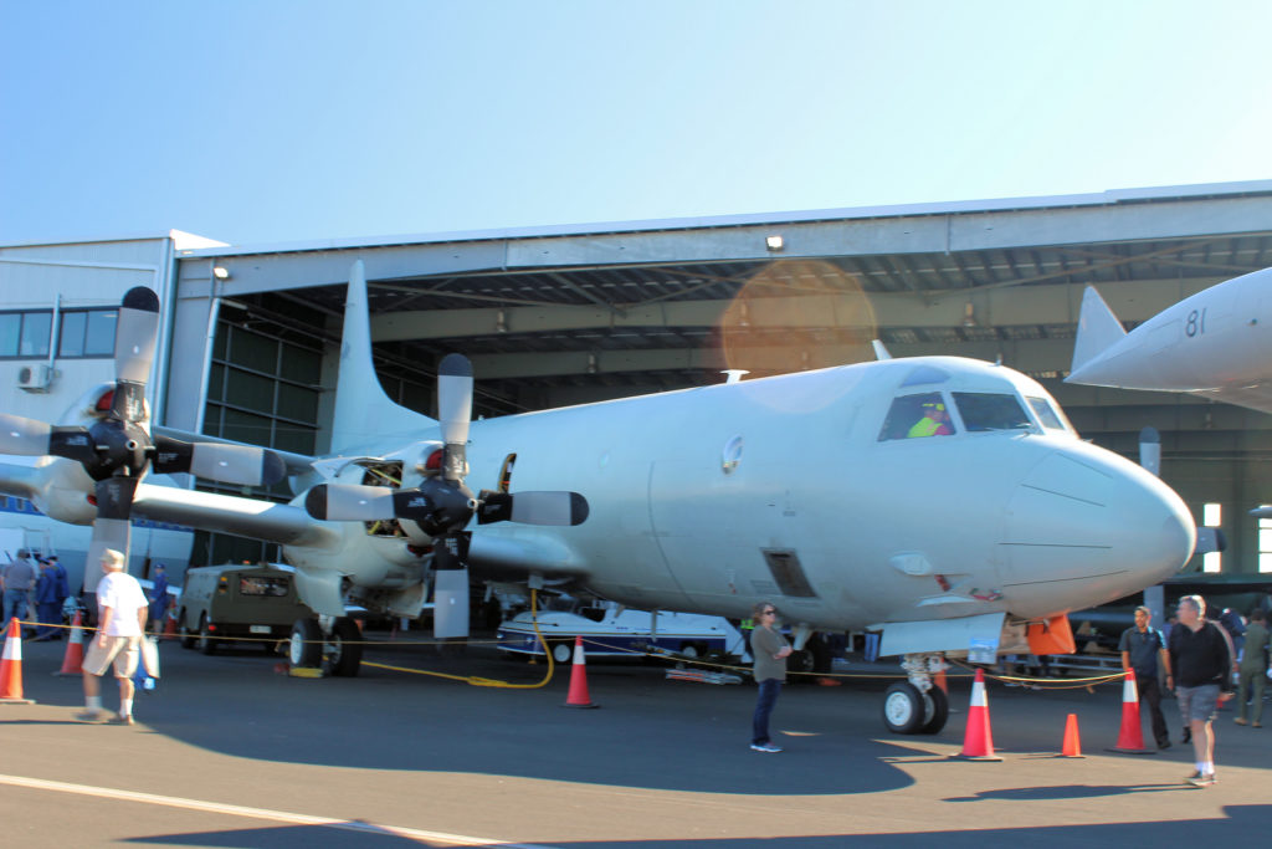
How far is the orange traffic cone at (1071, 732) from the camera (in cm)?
904.7
